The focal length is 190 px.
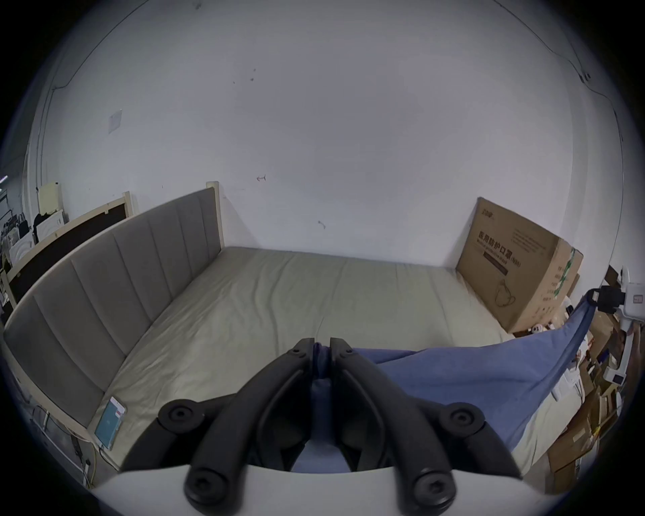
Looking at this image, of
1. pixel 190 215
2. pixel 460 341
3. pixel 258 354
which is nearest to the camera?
pixel 258 354

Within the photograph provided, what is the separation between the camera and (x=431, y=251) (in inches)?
40.99

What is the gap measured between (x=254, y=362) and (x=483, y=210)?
4.319 ft

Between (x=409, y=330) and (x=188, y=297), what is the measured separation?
0.844m

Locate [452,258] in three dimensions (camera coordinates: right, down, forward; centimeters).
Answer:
(84.1, -0.3, 105.8)

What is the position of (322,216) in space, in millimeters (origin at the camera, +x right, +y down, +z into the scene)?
(-2, -222, 973)

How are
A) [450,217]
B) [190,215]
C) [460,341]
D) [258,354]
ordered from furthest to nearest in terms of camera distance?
1. [450,217]
2. [190,215]
3. [460,341]
4. [258,354]

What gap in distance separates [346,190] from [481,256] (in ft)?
2.799

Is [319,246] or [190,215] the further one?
[319,246]

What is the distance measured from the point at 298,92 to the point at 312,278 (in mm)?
894

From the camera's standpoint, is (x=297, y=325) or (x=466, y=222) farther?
(x=466, y=222)

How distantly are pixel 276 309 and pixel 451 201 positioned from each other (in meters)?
1.053

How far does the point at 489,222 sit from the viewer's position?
30.68 inches

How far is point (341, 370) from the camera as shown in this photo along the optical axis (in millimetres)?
76

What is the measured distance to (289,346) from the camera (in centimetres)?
51.3

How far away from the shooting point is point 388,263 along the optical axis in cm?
103.4

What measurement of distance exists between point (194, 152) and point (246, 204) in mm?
450

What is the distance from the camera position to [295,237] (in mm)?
1030

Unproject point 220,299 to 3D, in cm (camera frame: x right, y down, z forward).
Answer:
(-38.6, 15.4, 64.9)

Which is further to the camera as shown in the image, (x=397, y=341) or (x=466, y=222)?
(x=466, y=222)

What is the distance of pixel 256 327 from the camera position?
560mm

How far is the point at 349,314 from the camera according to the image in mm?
658

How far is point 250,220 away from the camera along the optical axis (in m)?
0.992
